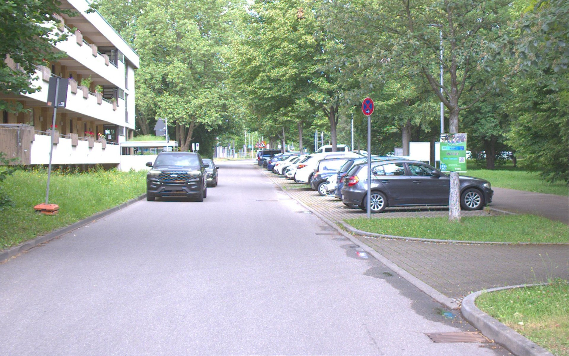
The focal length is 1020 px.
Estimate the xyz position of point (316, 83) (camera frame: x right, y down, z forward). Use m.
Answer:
(1.62, -4.29, 48.19)

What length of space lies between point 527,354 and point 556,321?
1503 mm

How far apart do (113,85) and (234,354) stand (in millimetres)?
67290

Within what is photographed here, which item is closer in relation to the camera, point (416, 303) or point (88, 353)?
point (88, 353)

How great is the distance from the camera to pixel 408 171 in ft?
91.8

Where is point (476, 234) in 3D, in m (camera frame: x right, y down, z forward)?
(3.74, 1.14, 19.57)

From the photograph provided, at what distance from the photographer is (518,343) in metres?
8.24

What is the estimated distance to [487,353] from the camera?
8417 mm

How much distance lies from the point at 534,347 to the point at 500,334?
73cm

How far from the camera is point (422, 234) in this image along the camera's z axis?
64.7 ft

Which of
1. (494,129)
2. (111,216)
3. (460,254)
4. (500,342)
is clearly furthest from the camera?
(494,129)

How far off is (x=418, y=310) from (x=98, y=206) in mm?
15427

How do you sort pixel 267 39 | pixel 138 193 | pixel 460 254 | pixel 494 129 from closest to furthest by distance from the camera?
pixel 460 254, pixel 138 193, pixel 267 39, pixel 494 129

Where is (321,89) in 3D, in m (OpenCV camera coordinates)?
(1.77, -3.81, 45.90)

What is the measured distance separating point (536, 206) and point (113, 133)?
41.7m

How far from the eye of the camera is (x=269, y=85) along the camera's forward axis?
1822 inches

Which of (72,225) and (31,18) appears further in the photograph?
(72,225)

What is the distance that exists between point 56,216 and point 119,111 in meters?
48.6

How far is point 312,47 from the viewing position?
45.4m

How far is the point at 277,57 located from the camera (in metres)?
46.9

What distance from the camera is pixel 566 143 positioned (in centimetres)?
3415

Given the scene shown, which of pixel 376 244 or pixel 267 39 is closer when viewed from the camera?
pixel 376 244

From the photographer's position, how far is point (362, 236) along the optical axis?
20.2 meters
